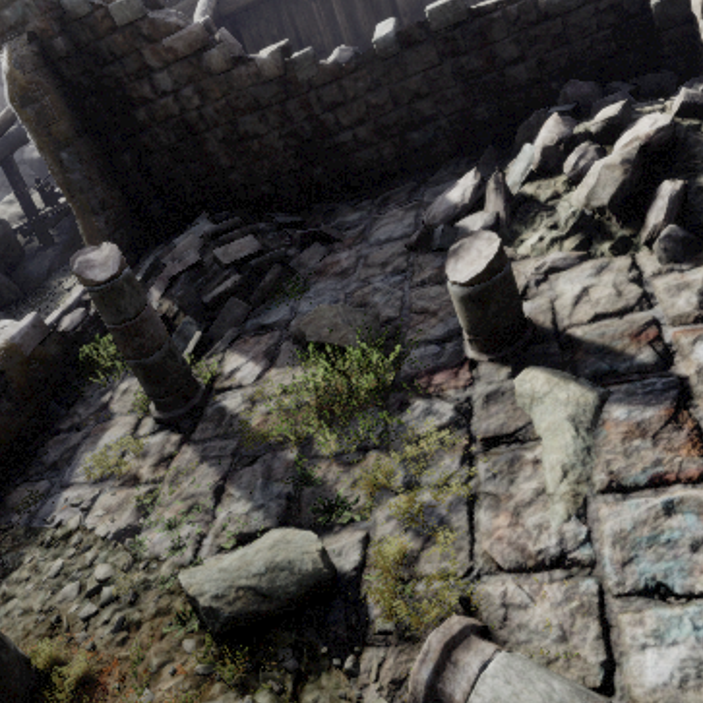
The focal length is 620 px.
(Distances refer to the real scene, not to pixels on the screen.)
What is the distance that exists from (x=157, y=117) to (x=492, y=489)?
8746mm

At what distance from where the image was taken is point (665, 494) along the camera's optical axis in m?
4.70

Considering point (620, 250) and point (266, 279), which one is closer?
point (620, 250)

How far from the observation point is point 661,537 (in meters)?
4.47

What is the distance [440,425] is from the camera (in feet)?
19.5

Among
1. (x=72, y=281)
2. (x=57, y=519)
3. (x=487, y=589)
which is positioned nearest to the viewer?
(x=487, y=589)

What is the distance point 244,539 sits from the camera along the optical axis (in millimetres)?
5685

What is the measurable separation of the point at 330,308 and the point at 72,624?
4301mm

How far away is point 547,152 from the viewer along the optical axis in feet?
26.4

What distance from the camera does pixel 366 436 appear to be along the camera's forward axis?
20.3ft

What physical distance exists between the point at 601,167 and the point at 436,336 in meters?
2.54

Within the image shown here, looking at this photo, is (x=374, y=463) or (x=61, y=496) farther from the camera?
(x=61, y=496)

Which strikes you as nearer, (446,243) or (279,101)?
(446,243)

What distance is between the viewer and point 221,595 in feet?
15.5

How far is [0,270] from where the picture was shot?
50.1ft

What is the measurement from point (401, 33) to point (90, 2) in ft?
16.8

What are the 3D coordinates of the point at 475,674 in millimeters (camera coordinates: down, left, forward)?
(1840, -673, 3835)

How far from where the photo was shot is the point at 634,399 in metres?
5.42

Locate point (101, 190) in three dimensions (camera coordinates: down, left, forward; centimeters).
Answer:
(-290, 449, 1041)

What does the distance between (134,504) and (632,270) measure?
18.7 feet

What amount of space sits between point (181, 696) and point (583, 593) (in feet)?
9.39

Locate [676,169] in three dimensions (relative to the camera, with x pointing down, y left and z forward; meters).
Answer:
(-2.02, -3.48, 7.26)

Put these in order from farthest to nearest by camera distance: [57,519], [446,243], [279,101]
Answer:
[279,101] → [446,243] → [57,519]
